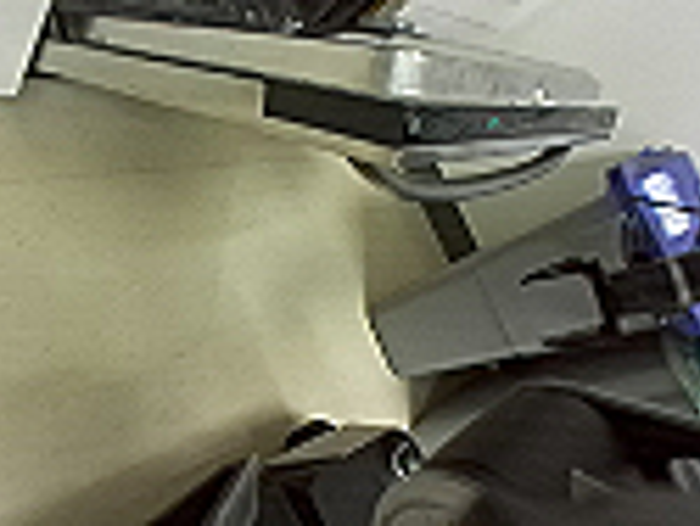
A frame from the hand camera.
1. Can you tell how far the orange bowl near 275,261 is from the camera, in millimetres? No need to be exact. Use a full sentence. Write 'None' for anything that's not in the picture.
None
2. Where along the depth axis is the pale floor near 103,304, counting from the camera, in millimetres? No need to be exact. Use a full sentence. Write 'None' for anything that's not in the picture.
In this image, the depth of the pale floor near 103,304 is roughly 854mm.
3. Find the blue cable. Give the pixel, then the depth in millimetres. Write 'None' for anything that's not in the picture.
None
